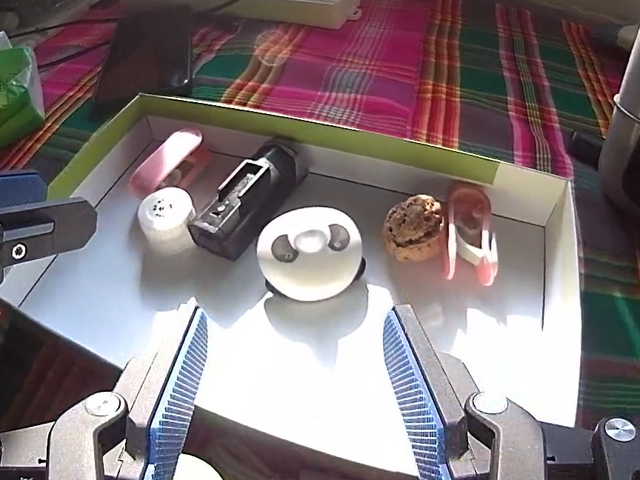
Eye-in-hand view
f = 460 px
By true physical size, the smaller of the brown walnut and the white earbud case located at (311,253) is the brown walnut.
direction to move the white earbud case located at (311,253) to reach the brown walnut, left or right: right
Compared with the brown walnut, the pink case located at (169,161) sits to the left in the photo.
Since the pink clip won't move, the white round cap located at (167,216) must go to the right in the image to meet it.
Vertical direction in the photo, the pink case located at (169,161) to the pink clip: down.
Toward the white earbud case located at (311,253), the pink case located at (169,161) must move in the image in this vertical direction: down.
